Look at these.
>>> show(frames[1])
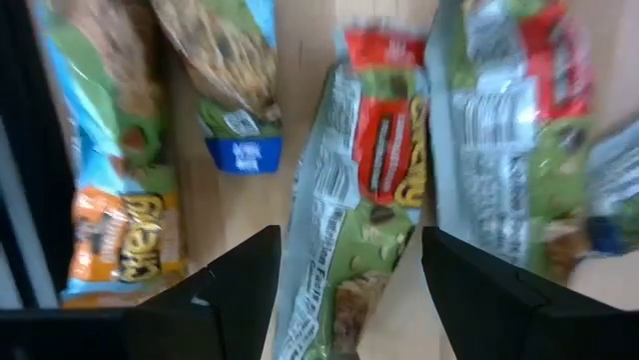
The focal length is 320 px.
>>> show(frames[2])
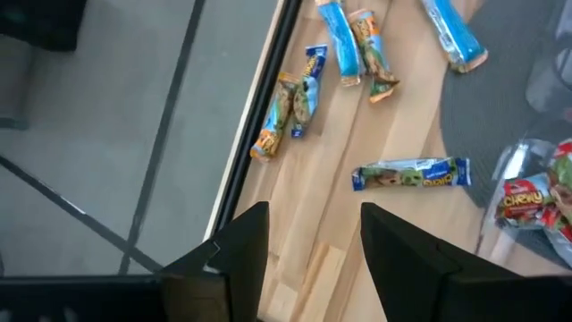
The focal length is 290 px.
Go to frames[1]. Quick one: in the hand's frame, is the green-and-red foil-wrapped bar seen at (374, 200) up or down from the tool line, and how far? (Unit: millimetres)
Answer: 19mm up
